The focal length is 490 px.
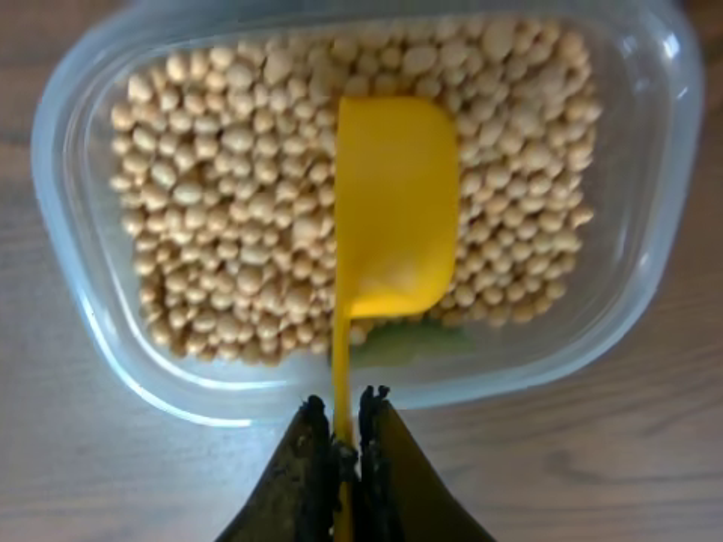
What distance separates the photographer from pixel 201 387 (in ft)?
0.489

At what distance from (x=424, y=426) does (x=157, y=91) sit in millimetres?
208

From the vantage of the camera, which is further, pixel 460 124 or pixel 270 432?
pixel 270 432

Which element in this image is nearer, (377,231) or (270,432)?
(377,231)

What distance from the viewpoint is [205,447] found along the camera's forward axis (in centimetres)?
24.6

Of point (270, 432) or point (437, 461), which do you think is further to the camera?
point (437, 461)

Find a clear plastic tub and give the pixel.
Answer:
(64, 166)

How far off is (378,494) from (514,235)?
11.0 centimetres

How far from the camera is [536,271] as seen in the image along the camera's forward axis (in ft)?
0.525

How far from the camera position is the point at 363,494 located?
0.066 metres

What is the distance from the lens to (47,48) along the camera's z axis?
0.511 feet

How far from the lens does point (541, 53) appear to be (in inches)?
5.05

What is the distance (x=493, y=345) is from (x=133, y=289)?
0.114m

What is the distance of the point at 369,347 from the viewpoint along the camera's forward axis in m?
0.160

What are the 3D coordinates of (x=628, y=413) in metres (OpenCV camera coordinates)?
(0.148, 0.079, 0.279)

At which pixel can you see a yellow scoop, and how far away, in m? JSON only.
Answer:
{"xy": [396, 204], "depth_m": 0.125}

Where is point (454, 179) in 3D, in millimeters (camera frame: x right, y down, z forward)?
(24, -24, 129)

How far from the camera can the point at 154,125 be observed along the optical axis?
122mm

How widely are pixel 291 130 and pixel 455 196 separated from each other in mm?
47
